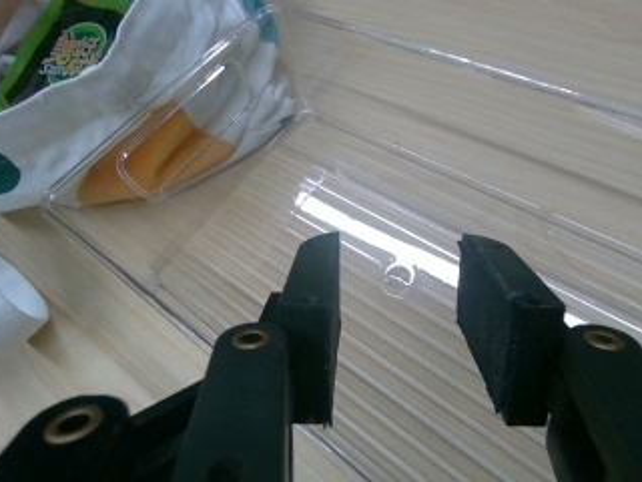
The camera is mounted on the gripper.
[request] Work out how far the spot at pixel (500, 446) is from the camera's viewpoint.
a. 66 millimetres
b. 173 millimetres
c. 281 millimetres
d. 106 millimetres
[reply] b
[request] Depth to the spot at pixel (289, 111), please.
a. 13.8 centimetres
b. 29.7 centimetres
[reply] b
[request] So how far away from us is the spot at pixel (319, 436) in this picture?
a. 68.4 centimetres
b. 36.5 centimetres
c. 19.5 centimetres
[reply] c
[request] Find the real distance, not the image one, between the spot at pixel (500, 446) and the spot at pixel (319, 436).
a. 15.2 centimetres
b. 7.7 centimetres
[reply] b
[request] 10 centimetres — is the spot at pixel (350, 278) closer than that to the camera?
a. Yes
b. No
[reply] b
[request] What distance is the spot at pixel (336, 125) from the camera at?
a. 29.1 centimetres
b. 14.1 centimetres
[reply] a
